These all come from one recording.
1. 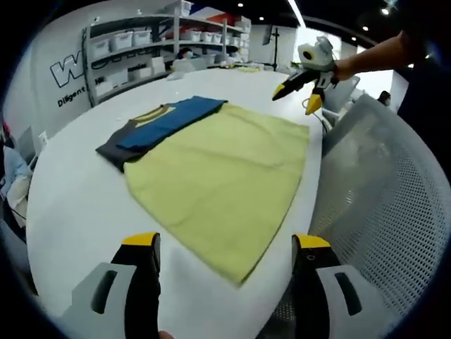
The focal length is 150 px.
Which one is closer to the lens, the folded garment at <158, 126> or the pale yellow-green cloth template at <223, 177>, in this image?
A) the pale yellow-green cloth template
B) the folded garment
A) the pale yellow-green cloth template
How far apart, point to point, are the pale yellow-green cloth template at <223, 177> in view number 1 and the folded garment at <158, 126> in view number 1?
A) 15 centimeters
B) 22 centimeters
B) 22 centimeters
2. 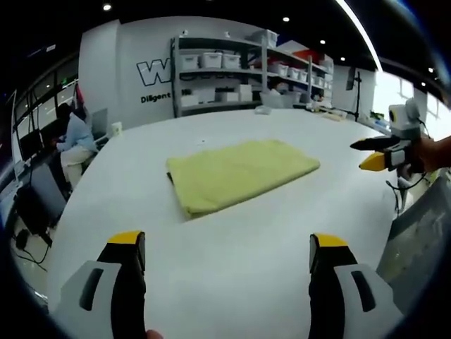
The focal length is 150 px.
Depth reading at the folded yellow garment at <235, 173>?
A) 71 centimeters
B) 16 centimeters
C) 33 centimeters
C) 33 centimeters
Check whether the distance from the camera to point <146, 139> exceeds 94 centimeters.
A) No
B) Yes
A) No
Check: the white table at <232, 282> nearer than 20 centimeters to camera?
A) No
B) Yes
B) Yes
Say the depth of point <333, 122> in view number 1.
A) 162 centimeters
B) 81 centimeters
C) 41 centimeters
B) 81 centimeters
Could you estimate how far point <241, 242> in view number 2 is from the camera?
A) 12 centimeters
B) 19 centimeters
B) 19 centimeters
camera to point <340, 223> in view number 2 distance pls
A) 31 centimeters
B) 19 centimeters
B) 19 centimeters
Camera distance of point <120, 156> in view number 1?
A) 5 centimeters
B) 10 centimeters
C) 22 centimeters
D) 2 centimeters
C) 22 centimeters
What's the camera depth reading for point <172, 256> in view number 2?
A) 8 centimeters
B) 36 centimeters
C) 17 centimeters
C) 17 centimeters
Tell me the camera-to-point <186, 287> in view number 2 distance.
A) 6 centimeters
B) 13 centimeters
B) 13 centimeters
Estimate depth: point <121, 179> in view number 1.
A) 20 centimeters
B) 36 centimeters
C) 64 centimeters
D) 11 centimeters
A) 20 centimeters
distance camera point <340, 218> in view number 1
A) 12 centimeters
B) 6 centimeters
A) 12 centimeters
